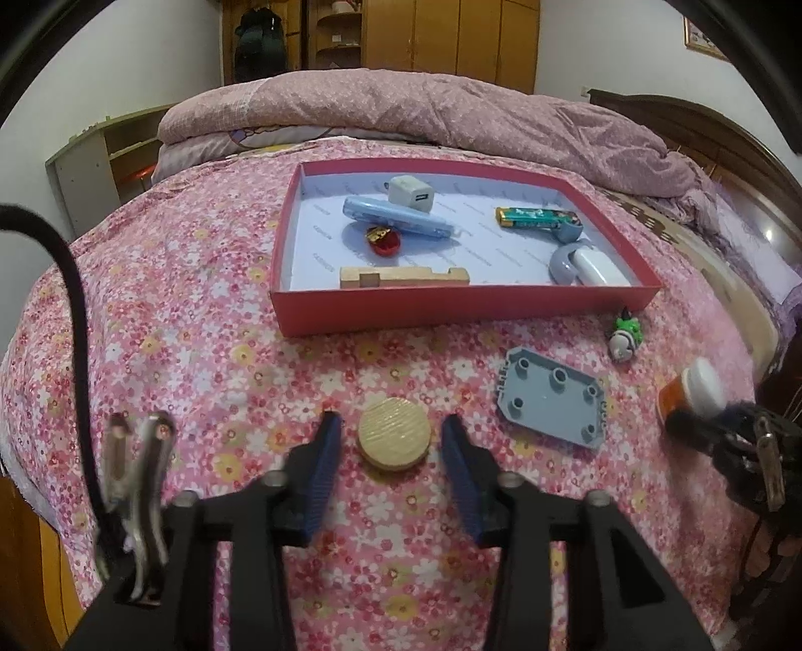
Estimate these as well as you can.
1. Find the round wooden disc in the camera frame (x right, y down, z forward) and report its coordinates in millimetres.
(2, 35, 121)
